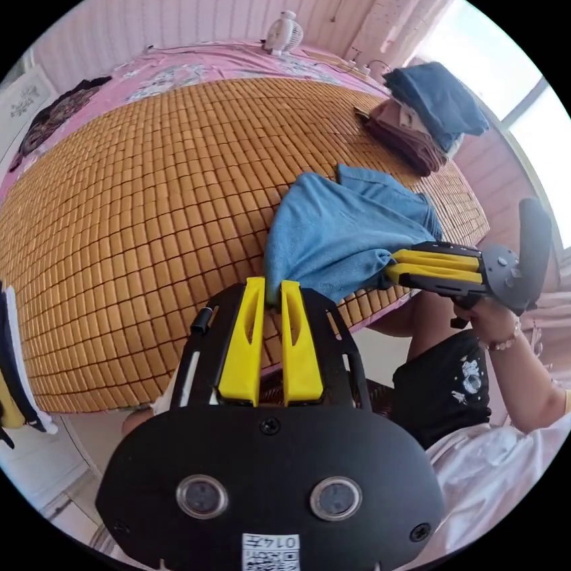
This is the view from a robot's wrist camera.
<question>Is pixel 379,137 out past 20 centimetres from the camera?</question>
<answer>yes</answer>
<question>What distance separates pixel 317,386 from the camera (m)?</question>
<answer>0.064 metres</answer>
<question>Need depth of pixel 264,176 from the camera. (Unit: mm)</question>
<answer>343 millimetres</answer>
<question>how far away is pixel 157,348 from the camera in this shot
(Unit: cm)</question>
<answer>23.7 centimetres</answer>
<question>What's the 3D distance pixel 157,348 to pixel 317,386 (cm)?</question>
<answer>27.5 centimetres</answer>
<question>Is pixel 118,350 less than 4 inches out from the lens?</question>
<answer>no</answer>
